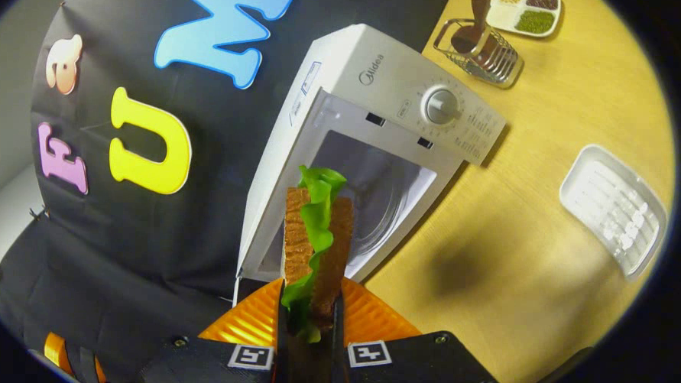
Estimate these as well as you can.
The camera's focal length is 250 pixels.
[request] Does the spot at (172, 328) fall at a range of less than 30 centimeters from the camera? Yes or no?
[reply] No
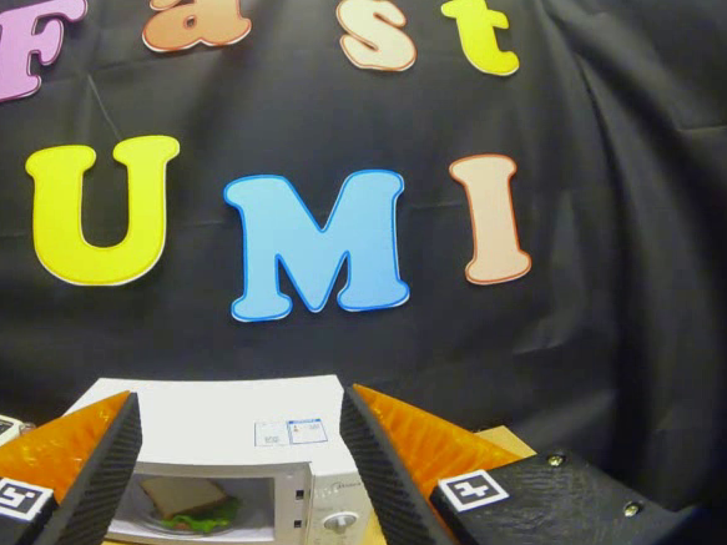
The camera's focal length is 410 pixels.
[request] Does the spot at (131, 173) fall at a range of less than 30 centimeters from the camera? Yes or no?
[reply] No
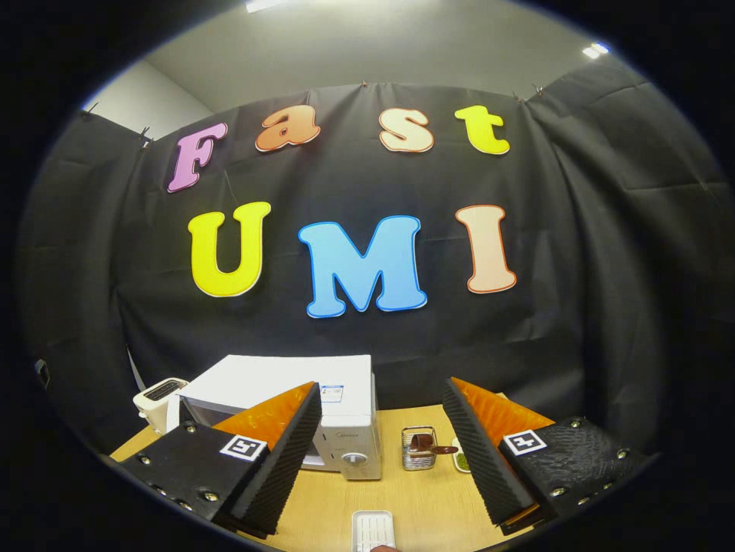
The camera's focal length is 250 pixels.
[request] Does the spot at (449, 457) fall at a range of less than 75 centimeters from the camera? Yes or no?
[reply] Yes
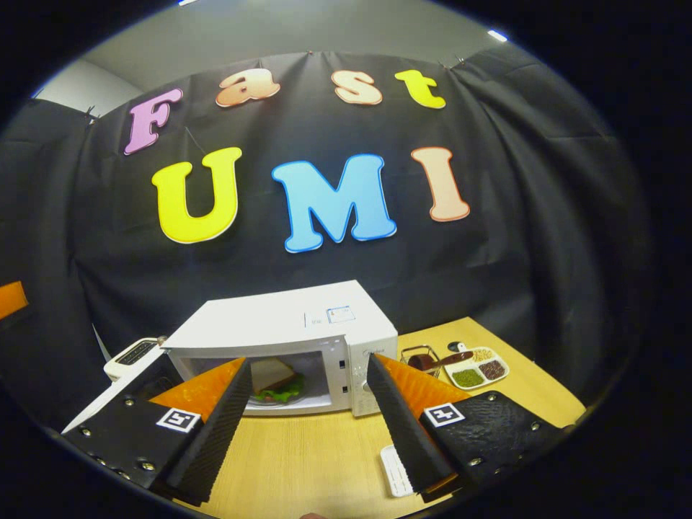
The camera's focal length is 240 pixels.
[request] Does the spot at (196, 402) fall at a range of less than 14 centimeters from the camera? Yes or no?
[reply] Yes
